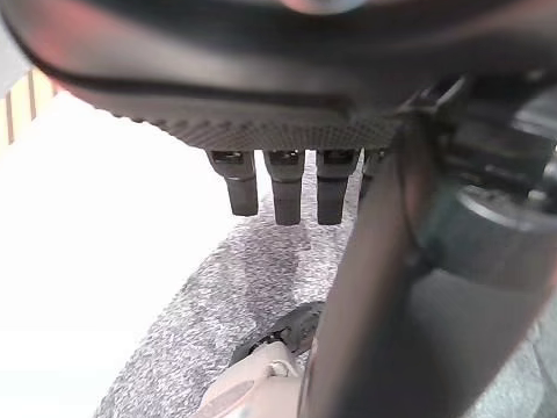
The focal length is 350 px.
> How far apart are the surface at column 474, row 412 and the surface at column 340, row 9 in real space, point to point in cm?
66.3
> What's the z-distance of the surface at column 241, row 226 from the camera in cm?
60.1
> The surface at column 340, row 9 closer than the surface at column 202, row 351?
yes
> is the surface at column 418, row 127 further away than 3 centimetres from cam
yes
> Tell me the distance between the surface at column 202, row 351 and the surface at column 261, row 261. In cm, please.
16.9
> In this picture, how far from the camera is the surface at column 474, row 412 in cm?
52.2
